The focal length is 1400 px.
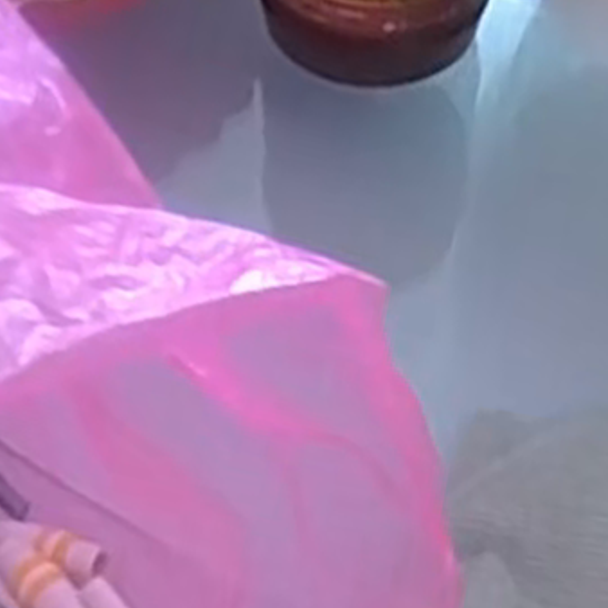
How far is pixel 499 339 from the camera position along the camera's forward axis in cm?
56.6

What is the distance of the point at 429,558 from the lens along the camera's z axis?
0.922 feet

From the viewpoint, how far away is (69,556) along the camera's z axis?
0.345m

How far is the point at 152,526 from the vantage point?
1.106ft

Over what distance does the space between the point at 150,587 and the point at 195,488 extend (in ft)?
0.123

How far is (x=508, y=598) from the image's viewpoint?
0.343 metres

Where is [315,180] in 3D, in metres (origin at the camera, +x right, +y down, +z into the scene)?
(0.004, -0.046, 0.523)

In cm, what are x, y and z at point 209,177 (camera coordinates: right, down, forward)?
(-3.4, -4.6, 50.3)

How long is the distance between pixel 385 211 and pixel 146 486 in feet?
0.744

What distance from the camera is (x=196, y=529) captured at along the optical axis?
0.327 metres

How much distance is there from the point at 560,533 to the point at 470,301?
0.215 meters

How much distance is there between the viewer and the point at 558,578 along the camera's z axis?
350mm

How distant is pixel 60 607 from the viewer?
33.5 centimetres

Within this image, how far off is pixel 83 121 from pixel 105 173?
0.037ft

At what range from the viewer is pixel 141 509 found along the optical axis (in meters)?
0.339

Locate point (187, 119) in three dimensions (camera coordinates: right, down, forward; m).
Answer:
(-0.040, -0.064, 0.487)
